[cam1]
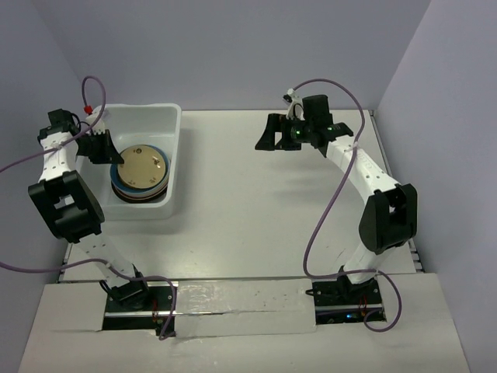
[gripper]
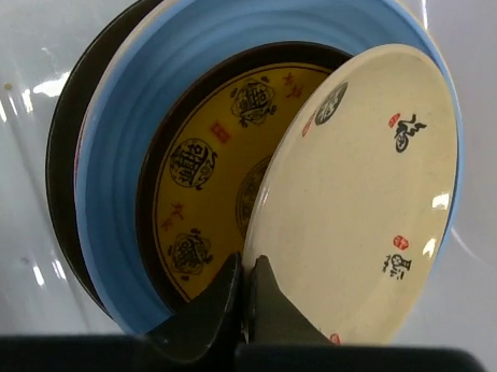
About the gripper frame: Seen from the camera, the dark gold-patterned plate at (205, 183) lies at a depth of 0.189 m.
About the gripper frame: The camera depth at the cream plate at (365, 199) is 0.198 m.
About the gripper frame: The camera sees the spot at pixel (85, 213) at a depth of 0.166 m.
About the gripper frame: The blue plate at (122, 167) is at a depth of 0.172 m.
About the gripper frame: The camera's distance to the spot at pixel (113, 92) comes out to 0.162 m.
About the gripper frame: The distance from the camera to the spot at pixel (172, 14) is 0.161 m.
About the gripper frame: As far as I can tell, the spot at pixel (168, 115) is 0.174 m from the camera.
